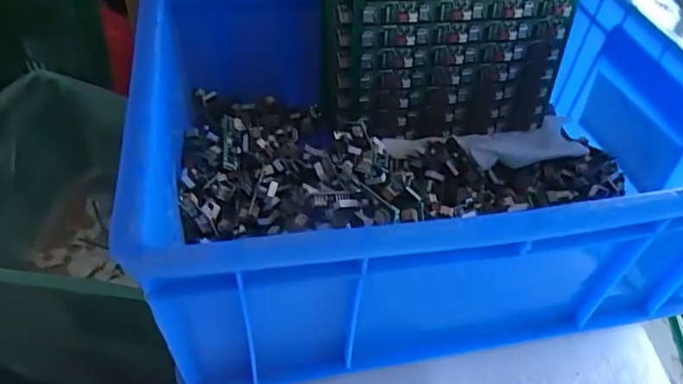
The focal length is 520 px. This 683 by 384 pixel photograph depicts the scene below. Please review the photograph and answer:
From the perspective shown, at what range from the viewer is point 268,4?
1.279 feet

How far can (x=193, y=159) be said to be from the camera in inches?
13.81

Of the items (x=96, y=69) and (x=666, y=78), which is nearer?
(x=666, y=78)

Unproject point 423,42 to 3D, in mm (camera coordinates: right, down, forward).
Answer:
(57, -103, 359)

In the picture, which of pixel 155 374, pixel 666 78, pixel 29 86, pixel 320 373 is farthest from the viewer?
pixel 29 86

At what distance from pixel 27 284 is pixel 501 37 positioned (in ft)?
2.32

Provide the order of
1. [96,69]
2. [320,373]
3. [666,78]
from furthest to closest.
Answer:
1. [96,69]
2. [666,78]
3. [320,373]

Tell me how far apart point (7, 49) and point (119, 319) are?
1.17 meters

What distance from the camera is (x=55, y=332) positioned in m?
0.84

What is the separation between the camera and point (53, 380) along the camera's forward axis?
0.97 m

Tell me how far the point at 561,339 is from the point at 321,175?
0.18m

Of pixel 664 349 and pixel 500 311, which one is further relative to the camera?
pixel 664 349

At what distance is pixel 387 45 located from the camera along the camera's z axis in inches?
14.02

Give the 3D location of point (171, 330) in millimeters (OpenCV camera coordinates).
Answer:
(-74, 61, 233)

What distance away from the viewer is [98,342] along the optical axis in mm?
838

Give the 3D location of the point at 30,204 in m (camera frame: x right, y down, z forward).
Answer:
(-0.646, 0.026, 1.123)

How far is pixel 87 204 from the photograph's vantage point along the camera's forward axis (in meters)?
1.16

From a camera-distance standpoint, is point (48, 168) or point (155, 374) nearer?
point (155, 374)

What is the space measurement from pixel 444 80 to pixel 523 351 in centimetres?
19.4

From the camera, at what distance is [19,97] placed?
3.476 feet

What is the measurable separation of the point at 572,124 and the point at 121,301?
0.62 m

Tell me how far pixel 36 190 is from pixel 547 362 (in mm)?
1130

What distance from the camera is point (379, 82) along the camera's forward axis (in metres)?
0.37
